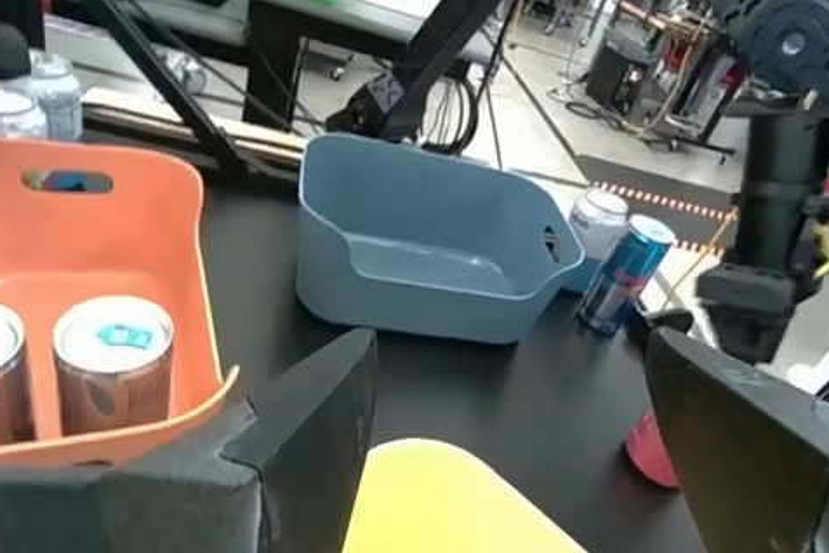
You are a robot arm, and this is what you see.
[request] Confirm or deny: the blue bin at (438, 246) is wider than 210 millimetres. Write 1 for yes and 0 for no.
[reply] 1
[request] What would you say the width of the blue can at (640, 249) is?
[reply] 52 millimetres
